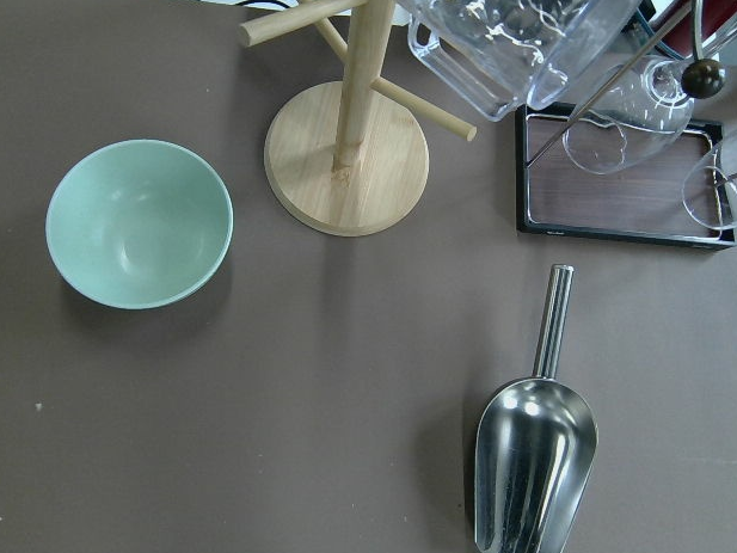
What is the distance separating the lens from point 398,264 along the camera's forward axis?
1.620ft

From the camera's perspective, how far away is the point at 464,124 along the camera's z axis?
13.58 inches

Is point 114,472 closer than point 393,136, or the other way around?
point 114,472

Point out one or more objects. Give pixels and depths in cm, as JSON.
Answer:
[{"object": "scoop", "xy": [535, 455], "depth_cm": 43.8}]

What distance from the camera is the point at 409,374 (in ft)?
1.545

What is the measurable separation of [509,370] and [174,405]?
0.281 meters

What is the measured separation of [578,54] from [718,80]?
90 mm

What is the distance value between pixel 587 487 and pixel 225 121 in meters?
0.452

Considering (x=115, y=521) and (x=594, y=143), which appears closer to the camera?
(x=115, y=521)

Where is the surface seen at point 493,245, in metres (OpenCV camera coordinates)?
(0.116, -0.029, 0.510)

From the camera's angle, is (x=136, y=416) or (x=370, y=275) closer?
(x=136, y=416)

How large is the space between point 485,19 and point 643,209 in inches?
14.50

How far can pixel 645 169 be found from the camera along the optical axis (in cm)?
54.3

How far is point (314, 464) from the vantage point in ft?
1.457

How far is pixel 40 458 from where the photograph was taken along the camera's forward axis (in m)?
0.421

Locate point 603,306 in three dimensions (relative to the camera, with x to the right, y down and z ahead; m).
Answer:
(0.217, 0.027, 0.508)

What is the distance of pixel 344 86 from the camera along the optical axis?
1.266ft

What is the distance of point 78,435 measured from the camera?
1.404 ft
